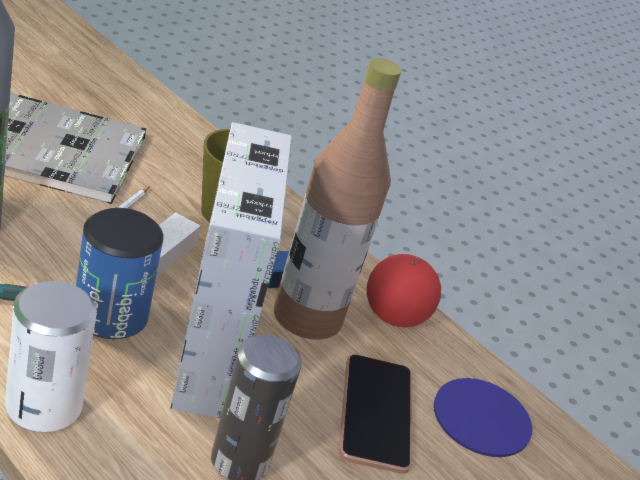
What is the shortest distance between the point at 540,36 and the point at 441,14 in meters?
0.41

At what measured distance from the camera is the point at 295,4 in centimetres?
373.3

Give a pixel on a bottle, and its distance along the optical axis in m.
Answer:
[339,215], 0.968 m

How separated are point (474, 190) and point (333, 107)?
526 millimetres

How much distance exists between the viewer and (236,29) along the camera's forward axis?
11.331 ft

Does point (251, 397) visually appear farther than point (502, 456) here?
No

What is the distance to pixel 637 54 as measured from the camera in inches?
163.42

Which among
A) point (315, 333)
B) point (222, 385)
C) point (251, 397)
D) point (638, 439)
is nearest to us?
point (251, 397)

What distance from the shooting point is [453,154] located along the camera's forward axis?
10.266ft

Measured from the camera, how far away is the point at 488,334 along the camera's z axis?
2468 millimetres

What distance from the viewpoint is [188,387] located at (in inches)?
36.26

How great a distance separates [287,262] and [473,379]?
0.23 meters

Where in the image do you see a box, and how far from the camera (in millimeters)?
(233,265), 838 millimeters

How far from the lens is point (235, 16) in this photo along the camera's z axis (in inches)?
139.06

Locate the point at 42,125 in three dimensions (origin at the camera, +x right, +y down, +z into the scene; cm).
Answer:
(-33.3, -13.7, 122.8)

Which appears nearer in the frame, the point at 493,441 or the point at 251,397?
the point at 251,397

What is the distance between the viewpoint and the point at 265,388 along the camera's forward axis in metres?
0.82

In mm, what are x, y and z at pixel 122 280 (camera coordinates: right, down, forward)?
(-182, 37, 943)

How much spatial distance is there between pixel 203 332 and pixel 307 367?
17.6 centimetres
